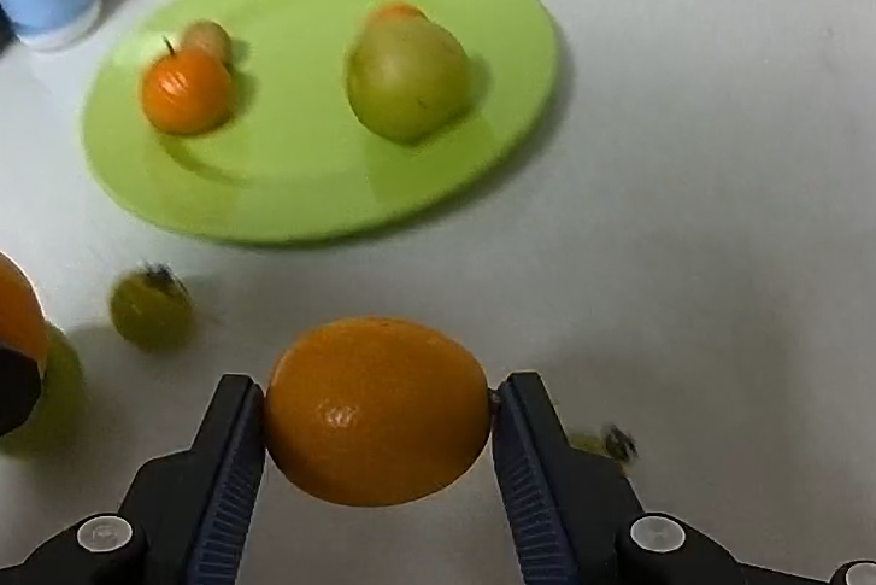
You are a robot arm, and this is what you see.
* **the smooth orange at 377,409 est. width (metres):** 0.04
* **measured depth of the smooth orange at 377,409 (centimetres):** 11
